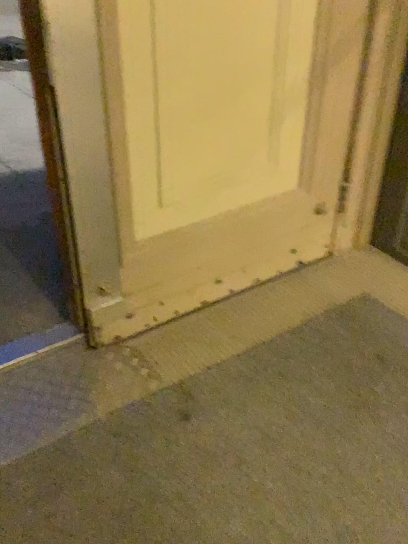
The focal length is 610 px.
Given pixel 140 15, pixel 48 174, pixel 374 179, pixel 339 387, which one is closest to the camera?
pixel 140 15

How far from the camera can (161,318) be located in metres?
2.20

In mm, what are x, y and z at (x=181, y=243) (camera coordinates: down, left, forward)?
(-99, 79, 2096)

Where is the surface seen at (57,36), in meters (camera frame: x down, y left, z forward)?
(-0.59, 0.37, 1.49)

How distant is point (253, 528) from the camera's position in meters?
1.57

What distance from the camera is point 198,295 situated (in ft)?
7.41

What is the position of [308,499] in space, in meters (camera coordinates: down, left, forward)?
(0.60, -0.27, 1.64)

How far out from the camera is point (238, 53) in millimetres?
1851

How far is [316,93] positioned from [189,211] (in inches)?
24.1

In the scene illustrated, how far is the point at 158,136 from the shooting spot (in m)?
1.83

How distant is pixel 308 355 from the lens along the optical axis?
2089 mm

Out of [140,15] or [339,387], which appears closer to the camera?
[140,15]

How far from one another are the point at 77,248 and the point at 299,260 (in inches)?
39.5

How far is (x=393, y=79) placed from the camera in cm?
222

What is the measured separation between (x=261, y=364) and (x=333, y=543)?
64cm

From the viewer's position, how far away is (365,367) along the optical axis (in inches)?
80.4

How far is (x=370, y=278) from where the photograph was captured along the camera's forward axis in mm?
2464

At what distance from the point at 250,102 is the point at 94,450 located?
118 centimetres

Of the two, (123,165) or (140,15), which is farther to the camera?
(123,165)

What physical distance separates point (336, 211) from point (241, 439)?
1.11 m

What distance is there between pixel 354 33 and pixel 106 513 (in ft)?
5.60

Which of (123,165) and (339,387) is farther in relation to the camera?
(339,387)

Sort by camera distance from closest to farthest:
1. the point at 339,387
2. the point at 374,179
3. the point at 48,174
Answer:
the point at 48,174, the point at 339,387, the point at 374,179
